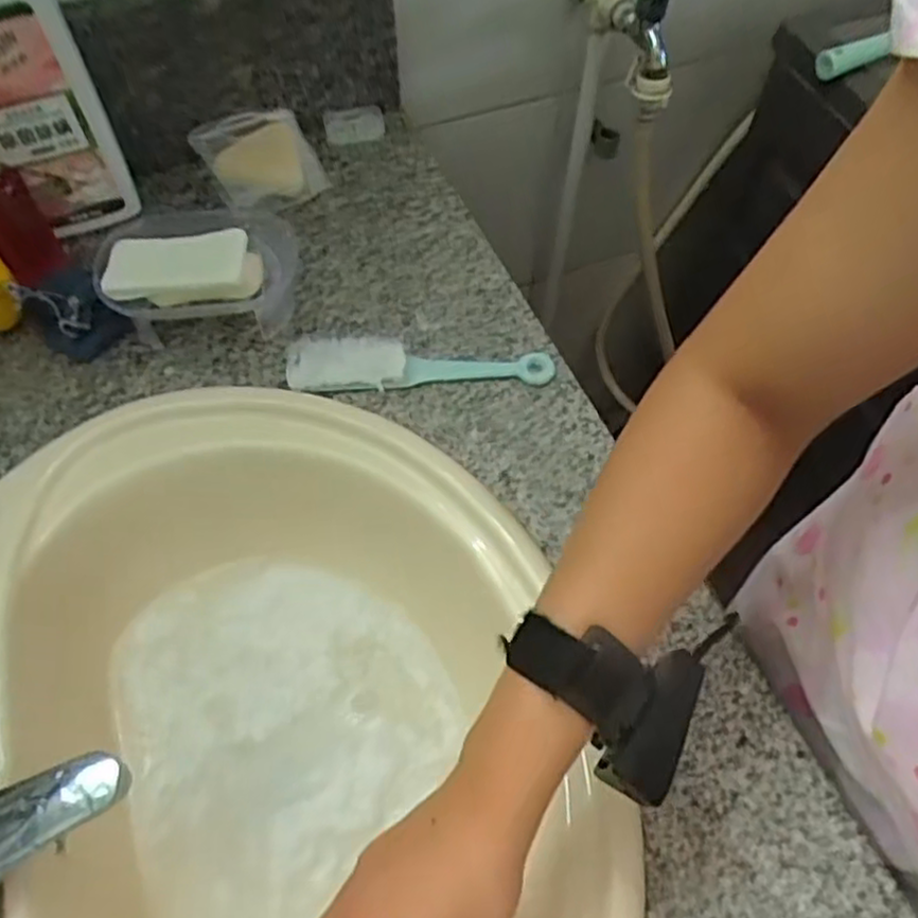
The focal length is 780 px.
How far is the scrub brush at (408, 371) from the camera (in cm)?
61.7
